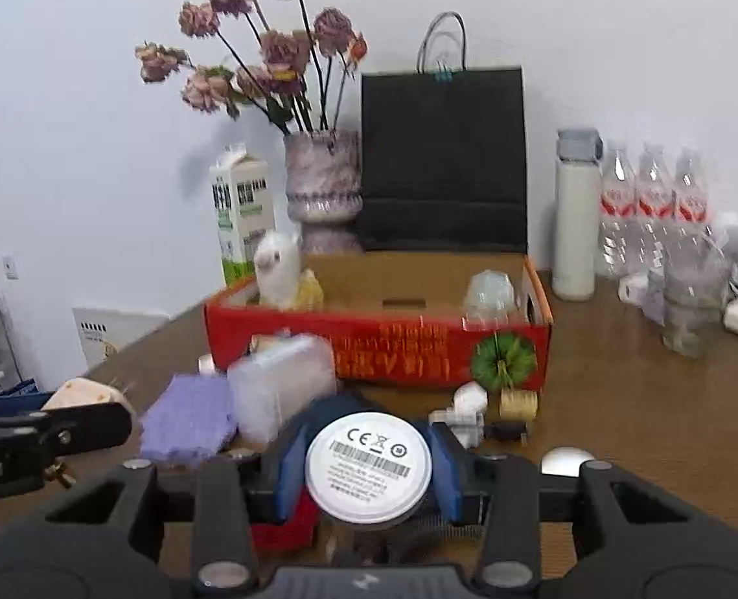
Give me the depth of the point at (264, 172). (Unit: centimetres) 71.5 centimetres
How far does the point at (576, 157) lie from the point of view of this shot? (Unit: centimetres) 56.8 centimetres
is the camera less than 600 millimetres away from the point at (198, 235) nope
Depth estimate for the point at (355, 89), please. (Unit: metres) 0.755 metres
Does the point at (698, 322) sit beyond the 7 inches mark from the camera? yep
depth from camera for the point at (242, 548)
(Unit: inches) 2.4 inches
